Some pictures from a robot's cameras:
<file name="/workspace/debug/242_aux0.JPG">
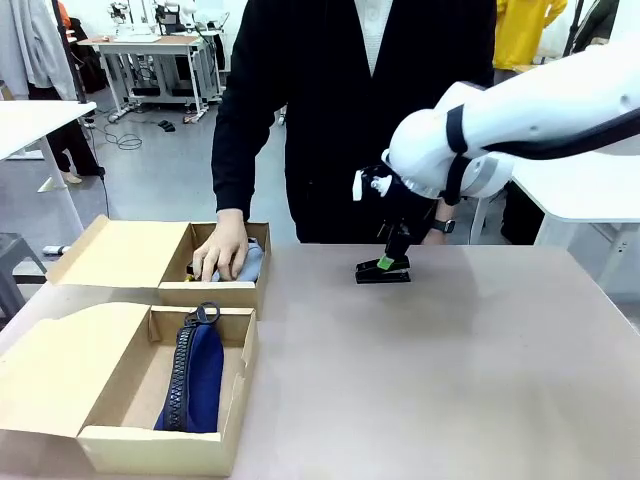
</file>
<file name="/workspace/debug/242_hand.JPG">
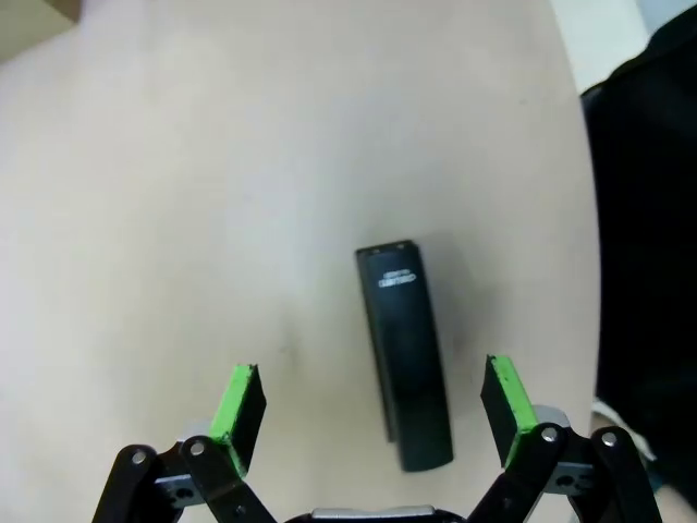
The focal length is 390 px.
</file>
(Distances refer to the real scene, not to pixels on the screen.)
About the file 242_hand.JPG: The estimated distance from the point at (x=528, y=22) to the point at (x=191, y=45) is 21.7 cm.
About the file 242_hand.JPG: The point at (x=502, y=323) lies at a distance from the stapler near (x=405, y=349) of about 8.0 cm.
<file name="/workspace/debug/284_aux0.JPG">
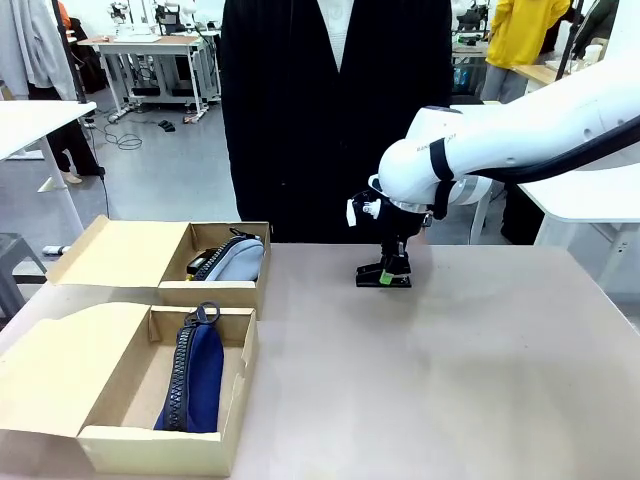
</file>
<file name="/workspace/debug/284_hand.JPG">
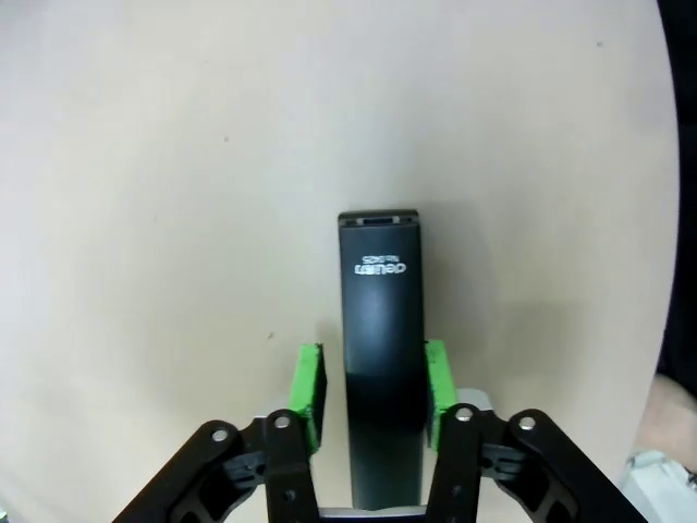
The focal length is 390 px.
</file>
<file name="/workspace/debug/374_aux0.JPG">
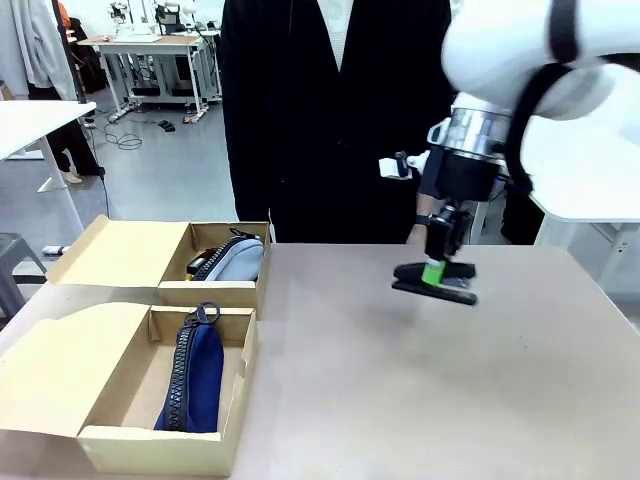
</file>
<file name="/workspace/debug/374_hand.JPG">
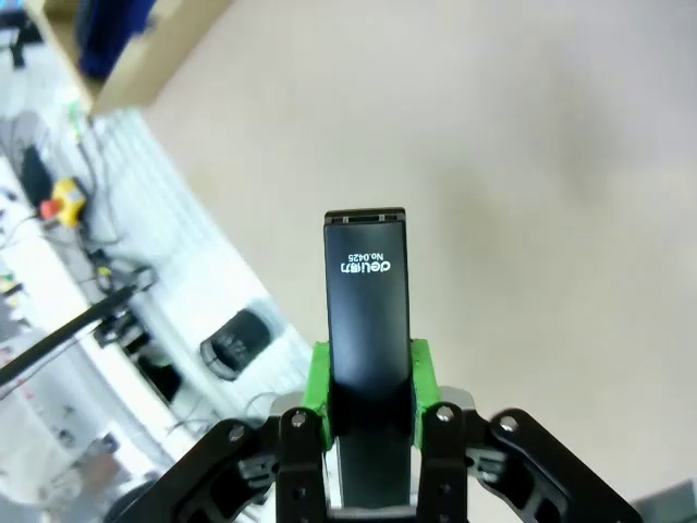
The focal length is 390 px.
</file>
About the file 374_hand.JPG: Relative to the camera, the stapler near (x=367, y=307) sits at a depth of 13.7 cm.
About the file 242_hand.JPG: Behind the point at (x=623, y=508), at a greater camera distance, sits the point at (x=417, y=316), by 11.7 cm.
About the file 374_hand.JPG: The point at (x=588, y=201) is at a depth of 26.0 cm.
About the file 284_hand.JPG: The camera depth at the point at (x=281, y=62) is 14.7 cm.
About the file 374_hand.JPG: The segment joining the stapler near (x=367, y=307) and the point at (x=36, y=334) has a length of 115.5 cm.
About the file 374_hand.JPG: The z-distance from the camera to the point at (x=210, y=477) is 9.6 cm.
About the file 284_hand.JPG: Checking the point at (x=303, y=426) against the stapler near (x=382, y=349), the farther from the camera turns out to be the stapler near (x=382, y=349).
